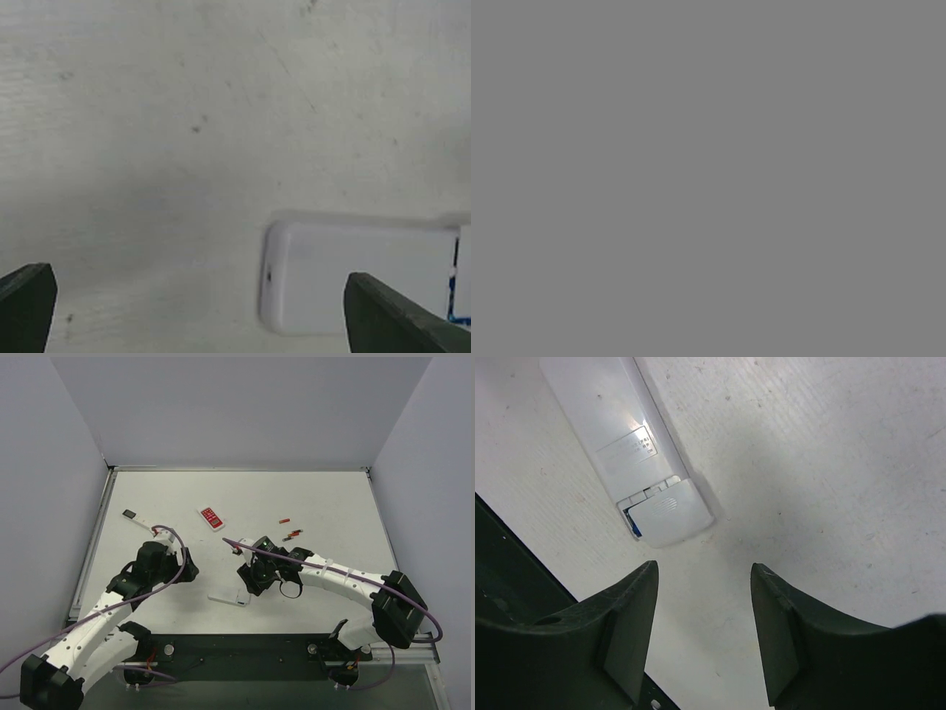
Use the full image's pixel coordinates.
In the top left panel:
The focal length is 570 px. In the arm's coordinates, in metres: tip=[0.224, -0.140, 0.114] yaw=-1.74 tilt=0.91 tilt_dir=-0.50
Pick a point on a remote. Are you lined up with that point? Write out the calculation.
Remote: at (363, 251)
Spot straight below the gripper: (115, 245)
Gap right in the image ≈ 0.120 m
Gap up in the image ≈ -0.006 m
Image right, in the arm's axes = (cos(yaw), sin(yaw)) = (cos(-1.74), sin(-1.74)) = (-0.168, -0.986)
Image up, in the arm's axes = (-sin(yaw), cos(yaw)) = (0.986, -0.168)
Move = gap right × image right + gap up × image up = 0.120 × (-0.168, -0.986) + (-0.006) × (0.986, -0.168) = (-0.026, -0.117) m
Goal = tip + move = (0.224, -0.140) + (-0.026, -0.117) = (0.198, -0.257) m
Distance to move = √((-0.026)² + (-0.117)²) = 0.120 m
Lined up (within 0.02 m)? 0.120 ≥ 0.02, so no
